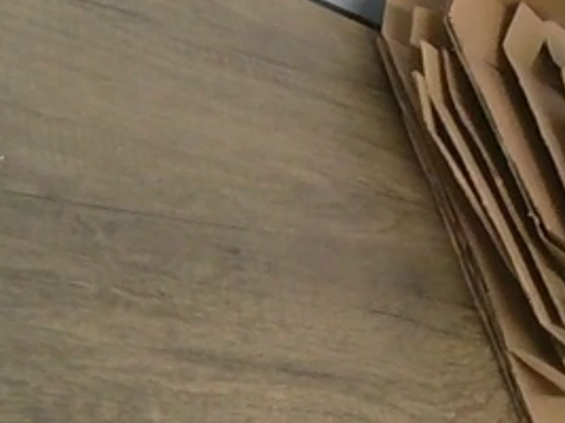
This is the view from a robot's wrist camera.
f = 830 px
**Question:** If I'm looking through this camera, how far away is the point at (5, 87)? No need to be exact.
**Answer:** The point at (5, 87) sits about 0.39 metres away.

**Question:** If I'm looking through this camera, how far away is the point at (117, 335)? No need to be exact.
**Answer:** The point at (117, 335) sits about 0.34 metres away.

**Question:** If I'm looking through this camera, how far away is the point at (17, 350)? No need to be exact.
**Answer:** The point at (17, 350) sits about 0.31 metres away.

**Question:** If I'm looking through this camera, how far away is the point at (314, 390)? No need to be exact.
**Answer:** The point at (314, 390) sits about 0.39 metres away.

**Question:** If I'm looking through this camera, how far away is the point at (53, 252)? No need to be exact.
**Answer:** The point at (53, 252) sits about 0.35 metres away.

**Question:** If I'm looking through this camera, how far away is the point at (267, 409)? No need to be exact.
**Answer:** The point at (267, 409) sits about 0.36 metres away.

